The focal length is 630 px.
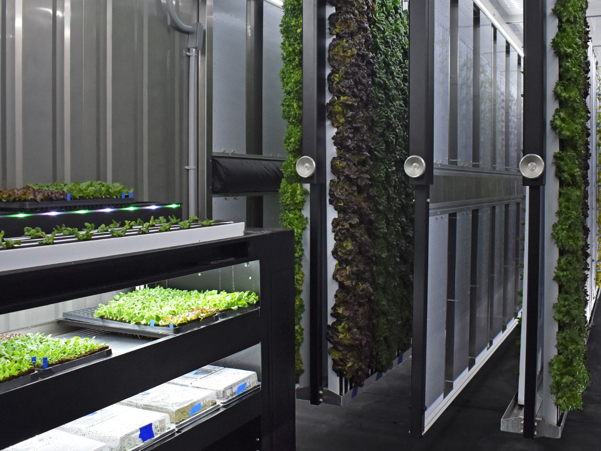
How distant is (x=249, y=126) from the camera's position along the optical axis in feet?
20.0

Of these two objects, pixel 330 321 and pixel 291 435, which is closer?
pixel 291 435

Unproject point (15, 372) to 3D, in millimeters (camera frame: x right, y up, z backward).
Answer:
(-906, -465, -2010)

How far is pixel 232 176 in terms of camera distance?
5671 mm

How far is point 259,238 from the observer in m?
3.15

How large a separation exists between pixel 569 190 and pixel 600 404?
1.82 metres

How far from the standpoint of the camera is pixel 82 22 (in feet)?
14.1

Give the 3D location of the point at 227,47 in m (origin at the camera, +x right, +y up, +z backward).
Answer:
(-0.66, 1.62, -5.75)

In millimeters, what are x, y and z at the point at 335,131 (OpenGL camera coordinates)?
(233, 623, -4150)

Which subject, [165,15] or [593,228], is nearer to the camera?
[165,15]

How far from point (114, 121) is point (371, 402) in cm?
276

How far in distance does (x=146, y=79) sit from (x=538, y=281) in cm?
320

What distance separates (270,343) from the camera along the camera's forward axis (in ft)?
10.6

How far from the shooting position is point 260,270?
3182mm

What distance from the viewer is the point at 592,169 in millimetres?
7205

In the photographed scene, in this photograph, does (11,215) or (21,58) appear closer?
(11,215)

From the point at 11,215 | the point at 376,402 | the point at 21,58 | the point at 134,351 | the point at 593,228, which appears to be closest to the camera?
the point at 134,351

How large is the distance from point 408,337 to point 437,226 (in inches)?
67.4

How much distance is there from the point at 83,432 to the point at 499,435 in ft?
8.71

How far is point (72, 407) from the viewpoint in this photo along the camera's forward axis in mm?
2138

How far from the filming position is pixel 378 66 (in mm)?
4623

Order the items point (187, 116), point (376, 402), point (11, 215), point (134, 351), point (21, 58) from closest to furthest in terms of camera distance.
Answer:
point (134, 351) → point (11, 215) → point (21, 58) → point (376, 402) → point (187, 116)

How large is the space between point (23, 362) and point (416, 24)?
8.24 feet
